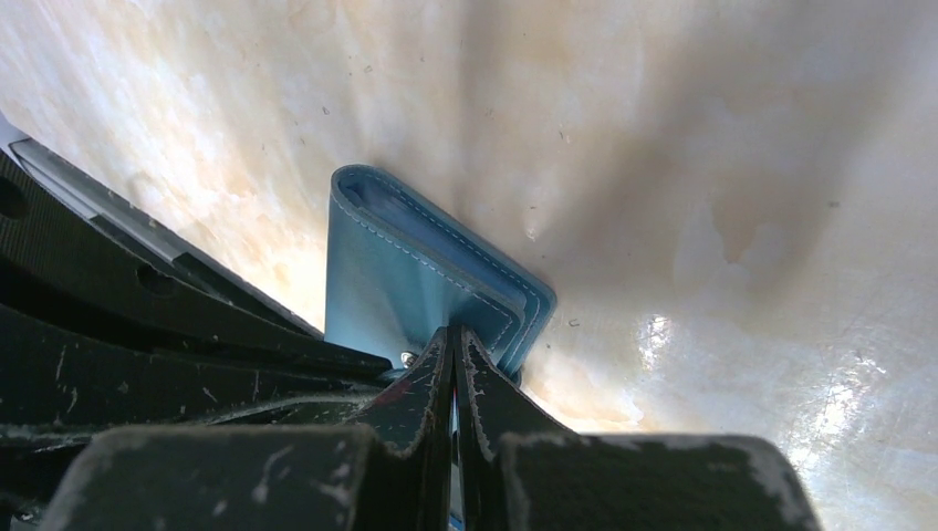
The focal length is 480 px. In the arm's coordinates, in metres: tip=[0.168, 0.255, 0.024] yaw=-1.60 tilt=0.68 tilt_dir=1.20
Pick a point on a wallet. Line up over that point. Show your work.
Wallet: at (418, 277)
Where the gripper would land: (486, 307)
Gap right in the image ≈ -0.014 m
Gap up in the image ≈ 0.017 m
Image right, in the arm's axes = (cos(yaw), sin(yaw)) = (cos(-1.60), sin(-1.60)) = (-0.029, -1.000)
Image up, in the arm's axes = (-sin(yaw), cos(yaw)) = (1.000, -0.029)
Move = gap right × image right + gap up × image up = -0.014 × (-0.029, -1.000) + 0.017 × (1.000, -0.029) = (0.017, 0.014) m
Goal = tip + move = (0.168, 0.255) + (0.017, 0.014) = (0.185, 0.269) m
Length of the move = √(0.017² + 0.014²) = 0.022 m
Lined up already (within 0.02 m)? 0.022 ≥ 0.02, so no
